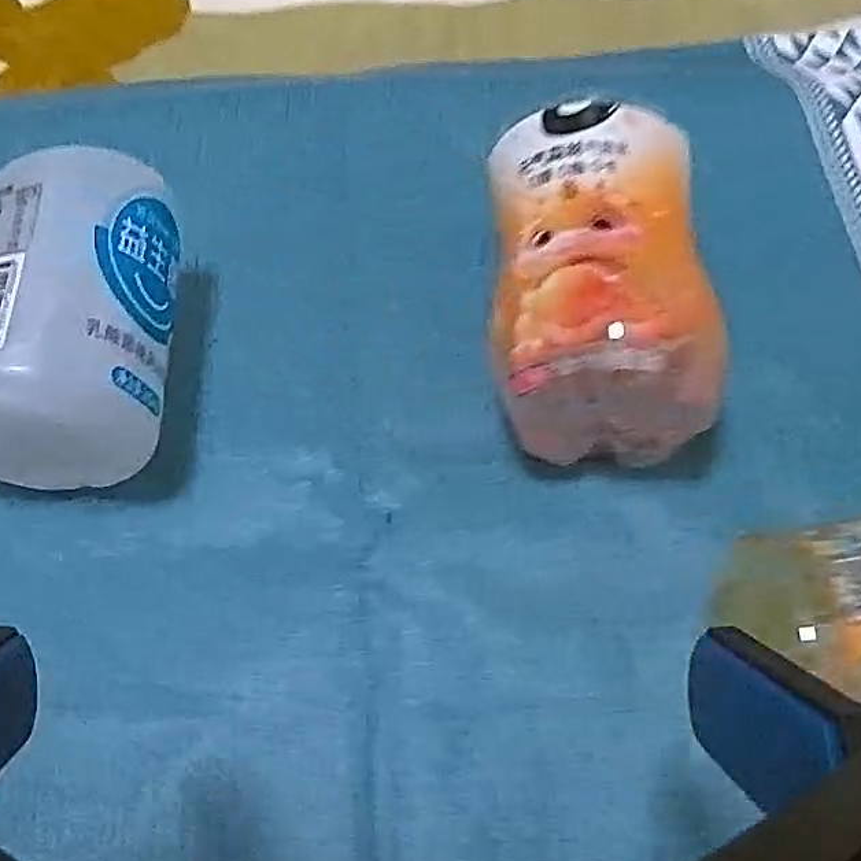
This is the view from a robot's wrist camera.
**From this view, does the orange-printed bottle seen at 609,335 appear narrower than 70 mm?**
Yes.

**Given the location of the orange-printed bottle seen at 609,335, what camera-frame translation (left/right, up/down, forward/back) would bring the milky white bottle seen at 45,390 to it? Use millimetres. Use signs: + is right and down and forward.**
(126, -12, -6)

